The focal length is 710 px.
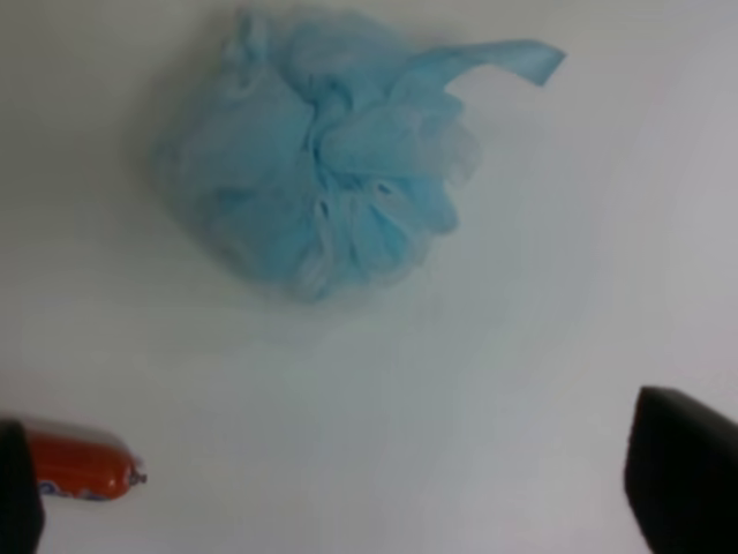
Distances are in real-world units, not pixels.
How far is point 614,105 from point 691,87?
0.046m

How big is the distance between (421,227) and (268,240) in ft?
0.231

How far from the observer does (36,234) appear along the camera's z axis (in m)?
0.376

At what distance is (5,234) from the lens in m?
0.375

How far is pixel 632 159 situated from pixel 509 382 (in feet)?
0.469

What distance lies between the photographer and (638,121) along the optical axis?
401 millimetres

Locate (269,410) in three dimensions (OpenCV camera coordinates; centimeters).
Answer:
(-5.7, 6.3, 37.8)

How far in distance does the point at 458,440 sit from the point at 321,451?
74 millimetres

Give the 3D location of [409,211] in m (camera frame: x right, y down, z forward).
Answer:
(0.015, -0.036, 0.314)

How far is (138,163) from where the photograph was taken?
1.255 feet

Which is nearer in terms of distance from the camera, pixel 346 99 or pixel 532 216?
pixel 346 99

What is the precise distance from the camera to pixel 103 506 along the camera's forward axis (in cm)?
36.9

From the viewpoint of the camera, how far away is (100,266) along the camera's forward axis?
377 millimetres

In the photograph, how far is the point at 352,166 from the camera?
0.299 m

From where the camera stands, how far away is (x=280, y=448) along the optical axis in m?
0.377

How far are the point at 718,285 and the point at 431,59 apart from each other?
0.207 meters

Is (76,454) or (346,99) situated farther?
(76,454)

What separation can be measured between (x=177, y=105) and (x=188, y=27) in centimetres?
4.4

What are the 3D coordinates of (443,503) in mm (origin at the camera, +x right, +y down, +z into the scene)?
(36, 114, 381)

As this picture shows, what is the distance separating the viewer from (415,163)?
1.019ft

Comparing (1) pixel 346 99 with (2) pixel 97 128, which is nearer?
(1) pixel 346 99
